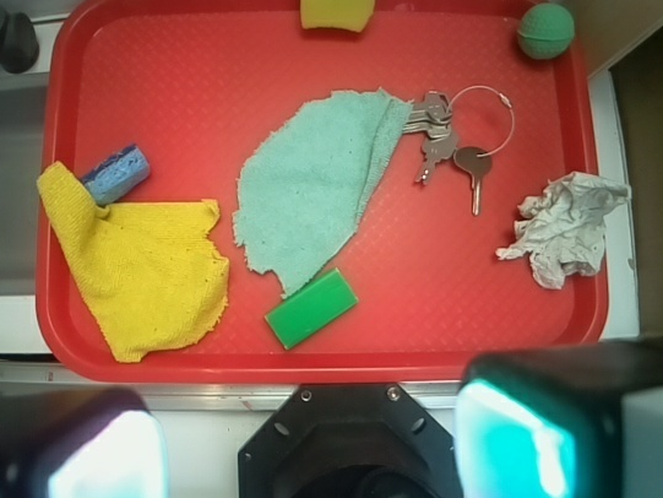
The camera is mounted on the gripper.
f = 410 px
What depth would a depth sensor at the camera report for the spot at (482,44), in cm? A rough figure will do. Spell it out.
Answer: Thirty-two centimetres
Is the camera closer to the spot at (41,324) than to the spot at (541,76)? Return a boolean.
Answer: True
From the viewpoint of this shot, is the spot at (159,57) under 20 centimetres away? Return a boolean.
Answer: False
